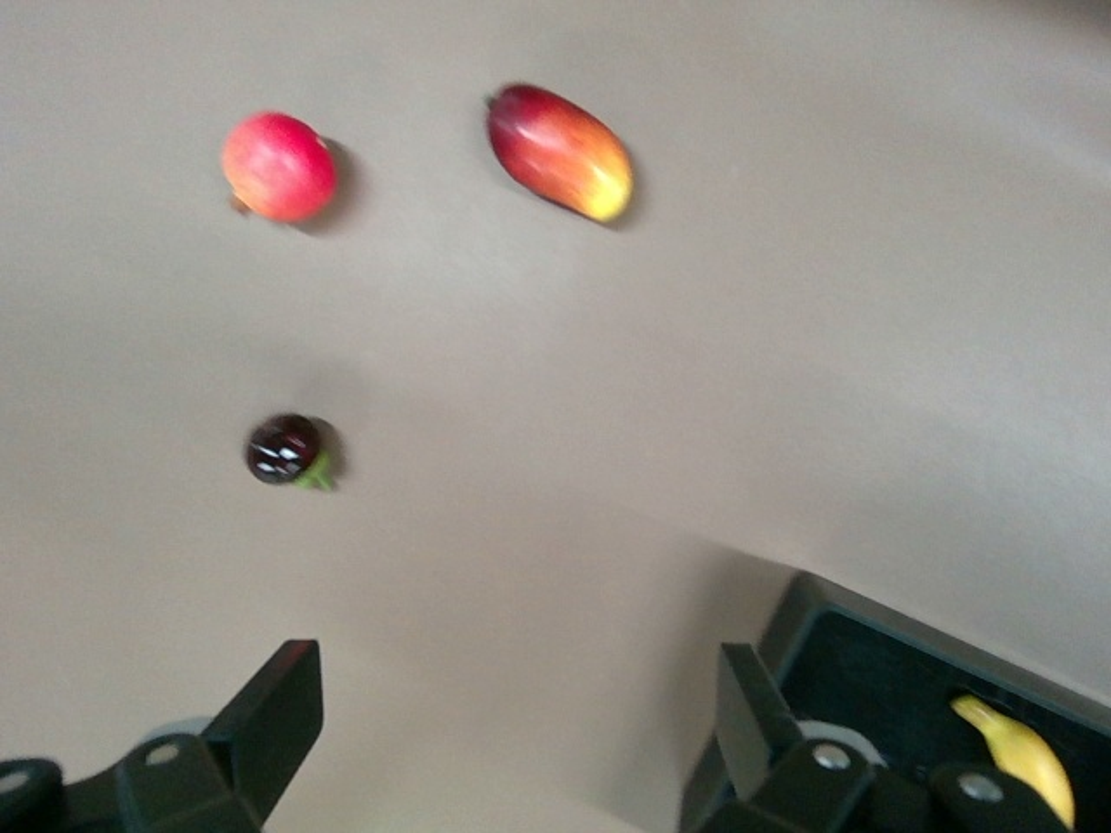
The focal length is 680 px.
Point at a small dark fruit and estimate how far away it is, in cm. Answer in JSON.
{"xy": [282, 450], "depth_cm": 53.0}
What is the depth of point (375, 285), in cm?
55.6
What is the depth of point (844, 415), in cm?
50.1
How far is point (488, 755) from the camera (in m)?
0.579
